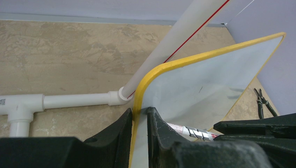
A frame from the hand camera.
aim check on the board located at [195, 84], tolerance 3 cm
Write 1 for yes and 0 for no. 0
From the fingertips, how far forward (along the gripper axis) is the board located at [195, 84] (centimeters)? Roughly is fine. Around 4 cm forward.
